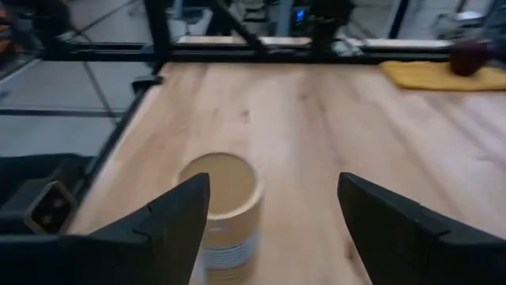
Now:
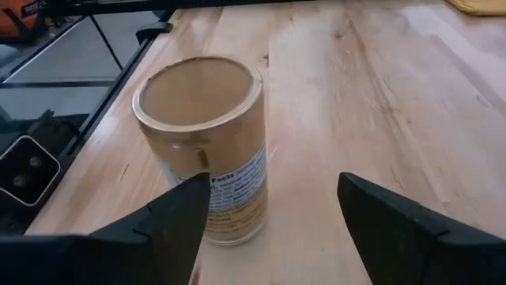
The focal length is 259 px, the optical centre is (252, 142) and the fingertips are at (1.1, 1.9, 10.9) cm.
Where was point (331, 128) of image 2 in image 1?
[298, 176]
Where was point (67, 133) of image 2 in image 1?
[77, 176]
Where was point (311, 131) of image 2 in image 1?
[282, 178]
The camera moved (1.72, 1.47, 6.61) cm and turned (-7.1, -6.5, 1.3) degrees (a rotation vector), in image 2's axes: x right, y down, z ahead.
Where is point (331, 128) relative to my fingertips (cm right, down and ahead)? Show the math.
In image 1: (298, 176)
Lens distortion: small
Corrected for the turn = (298, 176) rotated by (7.1, 6.5, -1.3) degrees = (329, 143)
Shift in y = 143 - 128 = 15 px
Pixels from centre = 143 - 142 = 1 px
Depth = (focal length * move down - pixels from centre * move ahead) / shift = (259 * 1.47 - 1 * 6.61) / 15 = (380.73 - 6.61) / 15 = 374.12 / 15 = 24.9 cm
Right of the camera = (x - centre x) * depth / focal length = (331 - 252) * 24.9 / 259 = 7.6 cm
Down from the camera = (y - centre y) * depth / focal length = (128 - 142) * 24.9 / 259 = -1.3 cm
From the fingertips = (right, down, depth) - fingertips = (7.6, -1.3, 24.9) - (1.1, 1.9, 10.9) = (6.5, -3.2, 14.0) cm
Is that point where the fingertips would close? no
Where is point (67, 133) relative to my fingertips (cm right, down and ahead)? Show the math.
In image 1: (77, 176)
Lens distortion: small
Corrected for the turn = (77, 176) rotated by (7.1, 6.5, -1.3) degrees = (119, 146)
Shift in x = 119 - 67 = 52 px
Pixels from centre = 119 - 252 = -133 px
Depth = (focal length * move right - pixels from centre * move ahead) / shift = (259 * 1.72 - (-133) * 6.61) / 52 = (445.48 - (-879.13)) / 52 = 1324.61 / 52 = 25.5 cm
Right of the camera: about -18.5 cm
Down from the camera: about -0.9 cm
From the fingertips = (right, down, depth) - fingertips = (-18.5, -0.9, 25.5) - (1.1, 1.9, 10.9) = (-19.6, -2.8, 14.6) cm
Is that point where the fingertips would close? no
